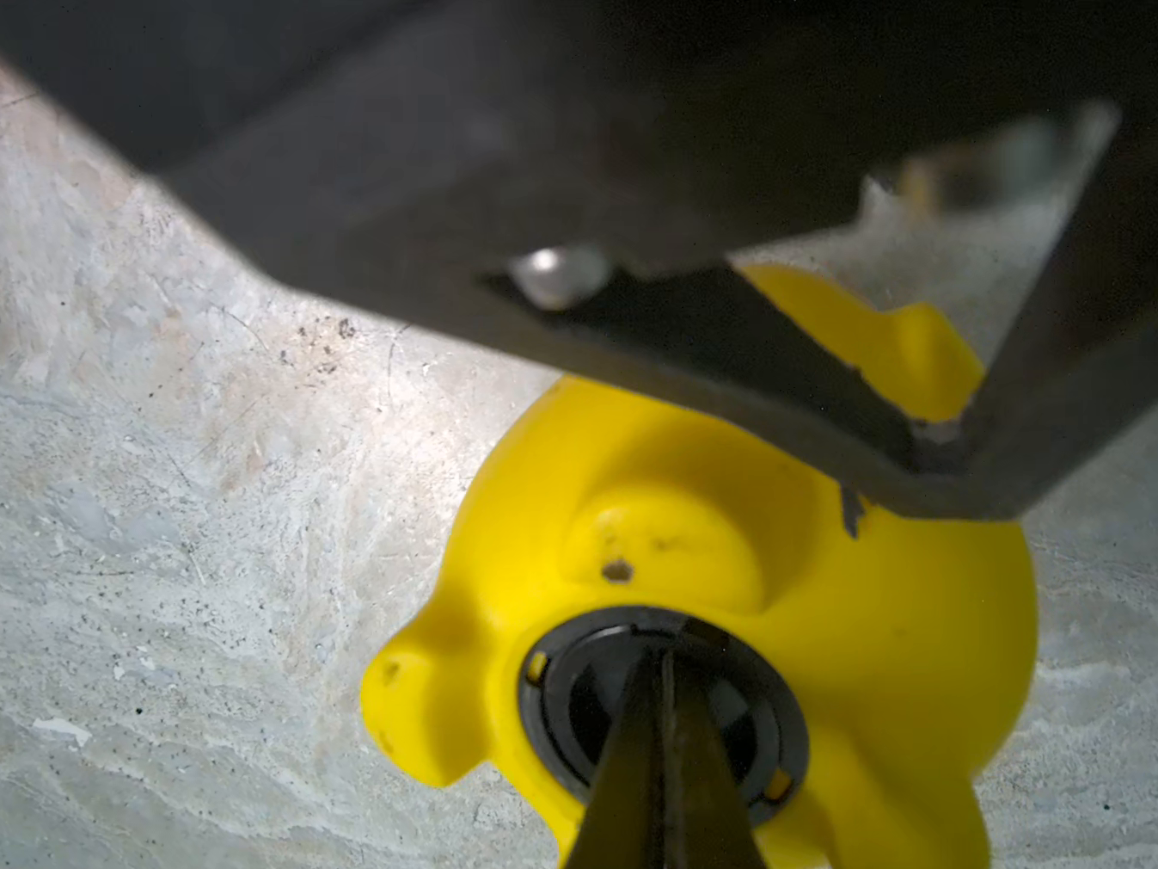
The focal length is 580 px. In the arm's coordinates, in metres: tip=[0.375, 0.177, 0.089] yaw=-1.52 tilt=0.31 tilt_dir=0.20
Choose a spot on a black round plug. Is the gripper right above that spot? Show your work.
Black round plug: pixel (750, 705)
Going straight down, the gripper lands at: (669, 479)
Gap right in the picture ≈ 0.015 m
Gap up in the picture ≈ 0.004 m
Picture right, in the arm's axes = (cos(yaw), sin(yaw)) = (cos(-1.52), sin(-1.52)) = (0.051, -0.999)
Picture up, in the arm's axes = (-sin(yaw), cos(yaw)) = (0.999, 0.051)
Move = gap right × picture right + gap up × picture up = 0.015 × (0.051, -0.999) + 0.004 × (0.999, 0.051) = (0.005, -0.015) m
Target = tip + move = (0.375, 0.177) + (0.005, -0.015) = (0.380, 0.162) m
Distance to move = √(0.005² + (-0.015)²) = 0.016 m
Lined up (within 0.02 m)? 0.016 < 0.02, so yes
